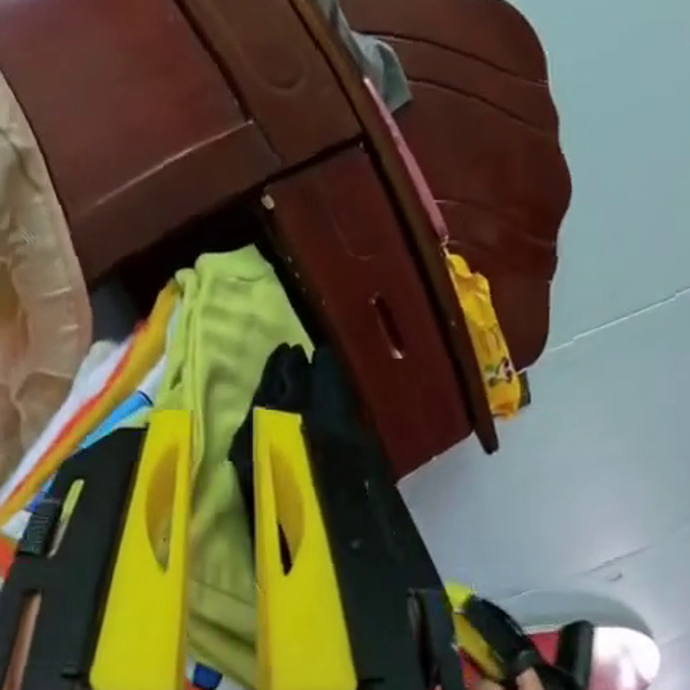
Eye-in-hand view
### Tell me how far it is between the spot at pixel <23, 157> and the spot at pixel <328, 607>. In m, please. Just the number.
0.371

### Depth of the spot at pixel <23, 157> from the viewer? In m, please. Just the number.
0.277

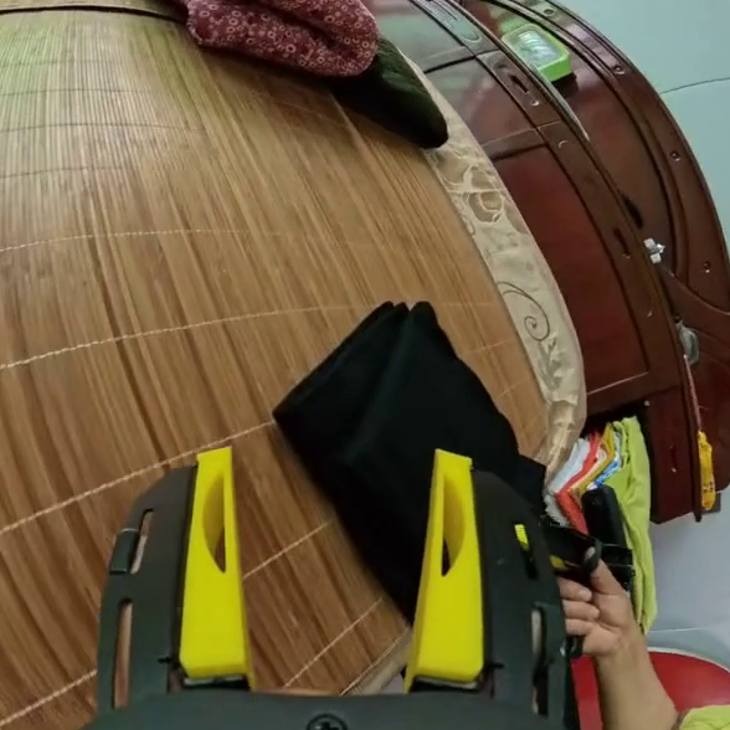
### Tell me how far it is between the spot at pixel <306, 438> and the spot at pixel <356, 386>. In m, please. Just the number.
0.064

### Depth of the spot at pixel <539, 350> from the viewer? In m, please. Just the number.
0.693

